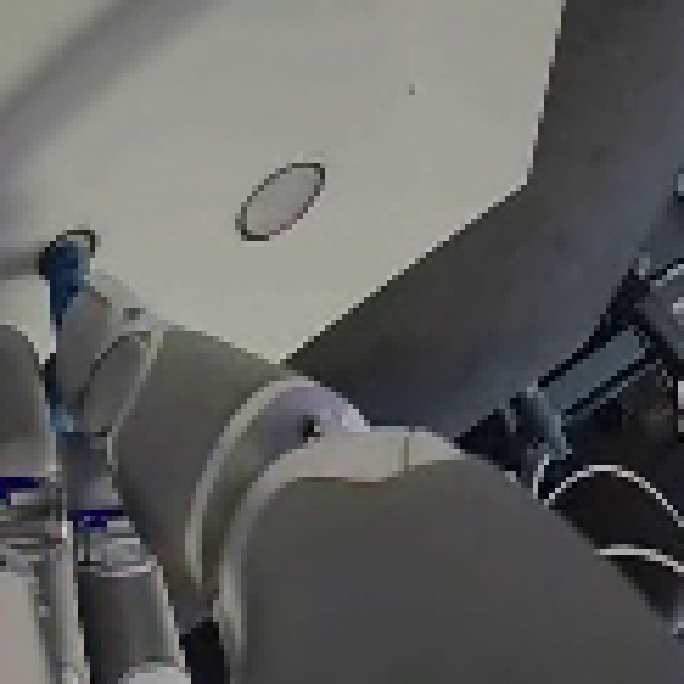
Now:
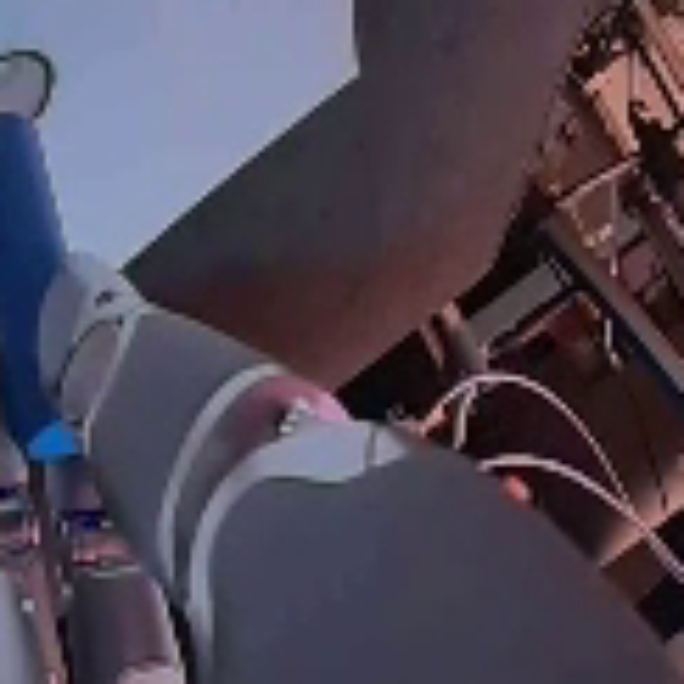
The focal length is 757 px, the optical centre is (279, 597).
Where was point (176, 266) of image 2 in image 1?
[345, 348]
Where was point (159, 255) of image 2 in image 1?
[333, 338]
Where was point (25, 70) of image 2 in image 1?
[303, 178]
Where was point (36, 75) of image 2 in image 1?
[310, 183]
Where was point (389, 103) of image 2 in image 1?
[539, 206]
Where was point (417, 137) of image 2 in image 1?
[556, 234]
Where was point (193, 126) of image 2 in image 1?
[398, 227]
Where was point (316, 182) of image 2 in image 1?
[470, 273]
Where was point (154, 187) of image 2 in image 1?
[355, 278]
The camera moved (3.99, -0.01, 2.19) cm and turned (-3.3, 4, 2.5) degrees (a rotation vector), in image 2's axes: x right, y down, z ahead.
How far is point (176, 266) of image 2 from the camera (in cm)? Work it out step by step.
In image 1: (345, 348)
Lens distortion: too large to triangulate
Depth by eye ≈ 26.3 cm
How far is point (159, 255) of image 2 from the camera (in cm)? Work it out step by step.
In image 1: (333, 338)
Lens distortion: too large to triangulate
Depth by eye ≈ 24.9 cm
